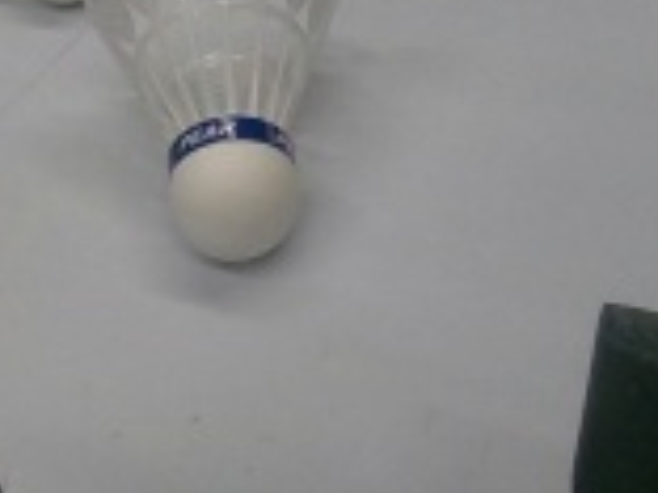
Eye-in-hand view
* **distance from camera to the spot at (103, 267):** 7.5 in
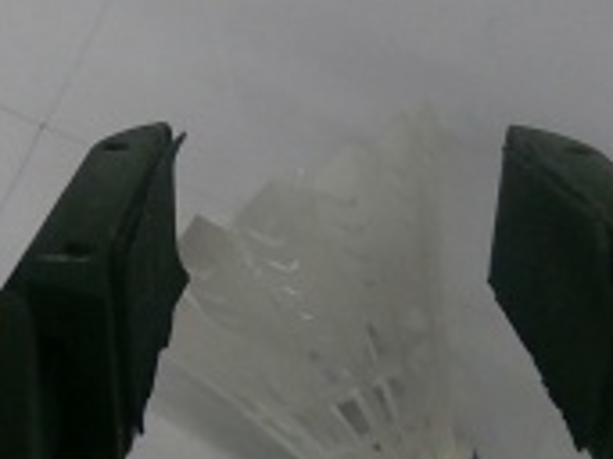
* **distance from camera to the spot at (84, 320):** 2.9 in
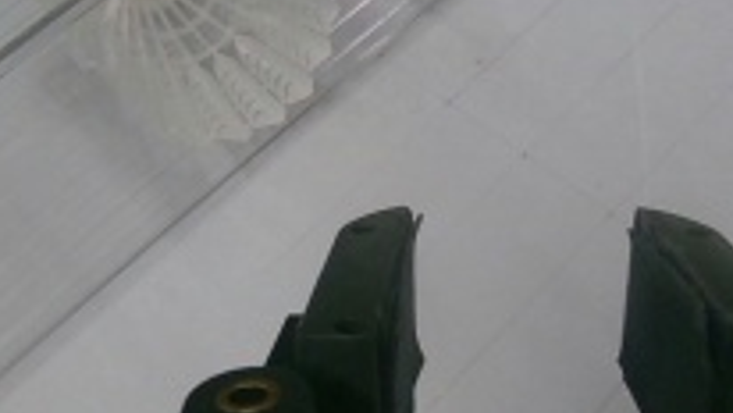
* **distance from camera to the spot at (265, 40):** 9.7 in
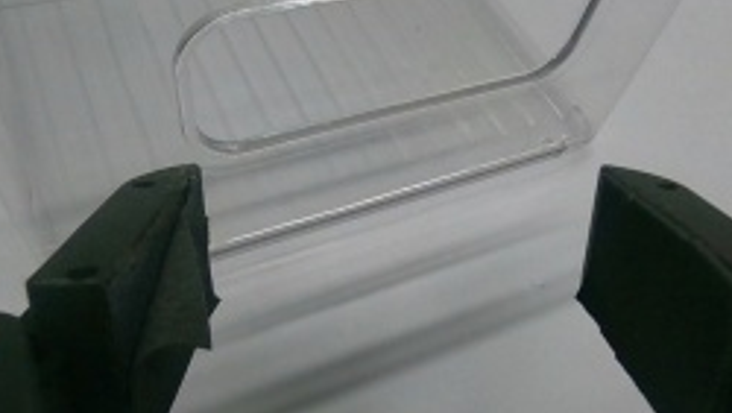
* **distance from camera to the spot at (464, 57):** 8.1 in
